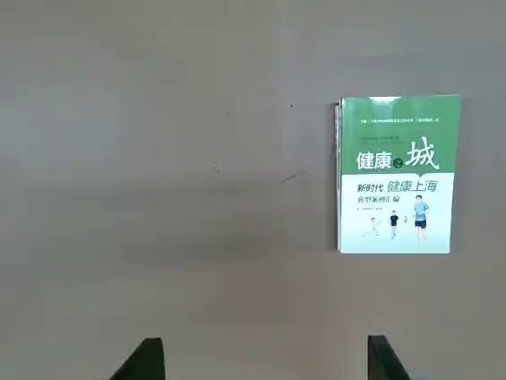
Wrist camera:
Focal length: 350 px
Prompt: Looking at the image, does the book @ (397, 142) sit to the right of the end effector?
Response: yep

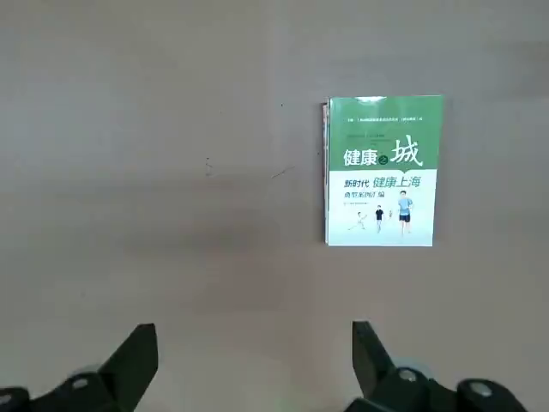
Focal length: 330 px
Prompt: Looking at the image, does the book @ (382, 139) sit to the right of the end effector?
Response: yep

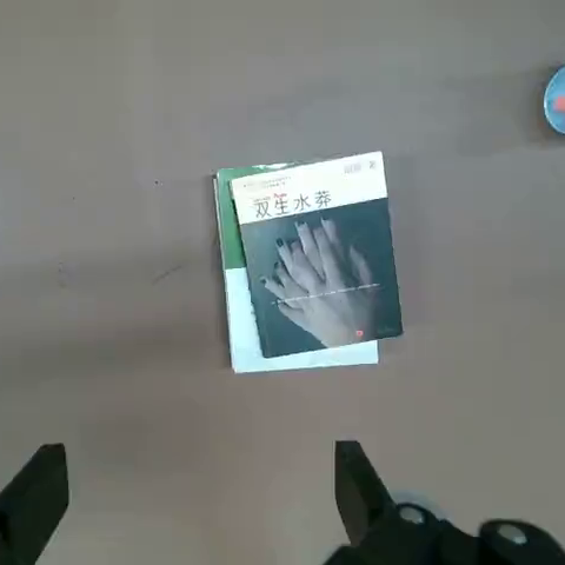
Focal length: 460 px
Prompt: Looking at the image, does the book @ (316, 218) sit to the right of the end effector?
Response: yep

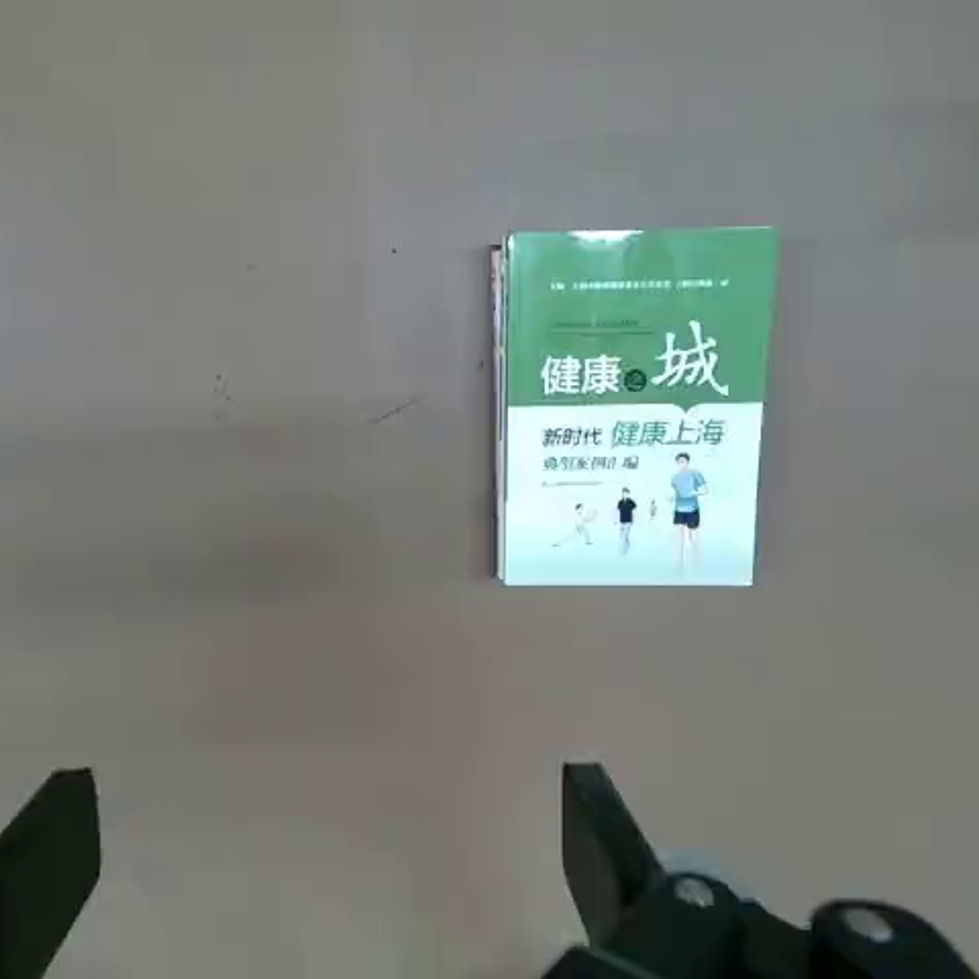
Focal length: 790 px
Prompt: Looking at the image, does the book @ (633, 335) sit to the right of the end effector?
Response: yep

